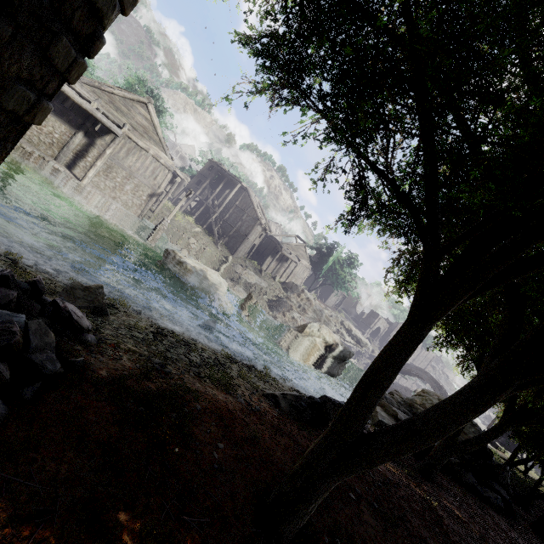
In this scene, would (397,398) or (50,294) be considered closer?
(50,294)

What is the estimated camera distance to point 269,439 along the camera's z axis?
5473 millimetres

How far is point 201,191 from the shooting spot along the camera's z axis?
40406mm

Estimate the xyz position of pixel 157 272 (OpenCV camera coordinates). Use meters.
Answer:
(-7.73, 0.03, 18.39)

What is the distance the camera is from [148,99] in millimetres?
22125

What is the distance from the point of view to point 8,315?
3566 mm

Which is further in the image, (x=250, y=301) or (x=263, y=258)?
(x=263, y=258)

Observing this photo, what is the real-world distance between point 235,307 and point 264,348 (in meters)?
4.15

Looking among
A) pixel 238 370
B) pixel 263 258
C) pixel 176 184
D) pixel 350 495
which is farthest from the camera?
pixel 263 258

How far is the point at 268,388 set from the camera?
371 inches

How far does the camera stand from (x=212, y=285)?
20219 mm

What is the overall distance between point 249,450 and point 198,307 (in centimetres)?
1345

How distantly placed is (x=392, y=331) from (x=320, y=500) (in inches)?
2963

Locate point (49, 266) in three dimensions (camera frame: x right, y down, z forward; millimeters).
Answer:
(-7233, -180, 8852)

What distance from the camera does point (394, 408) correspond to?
17.2 meters

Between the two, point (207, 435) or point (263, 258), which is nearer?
point (207, 435)

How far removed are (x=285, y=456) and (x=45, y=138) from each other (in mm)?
26883

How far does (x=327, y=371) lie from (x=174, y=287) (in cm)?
1627

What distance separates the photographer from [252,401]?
711 centimetres

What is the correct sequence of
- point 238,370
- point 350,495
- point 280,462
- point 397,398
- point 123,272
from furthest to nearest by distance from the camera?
point 397,398 → point 123,272 → point 238,370 → point 350,495 → point 280,462

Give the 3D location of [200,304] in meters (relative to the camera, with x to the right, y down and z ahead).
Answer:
(-4.81, 2.19, 18.20)

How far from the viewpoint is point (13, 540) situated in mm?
2049

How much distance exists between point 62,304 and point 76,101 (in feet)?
68.9
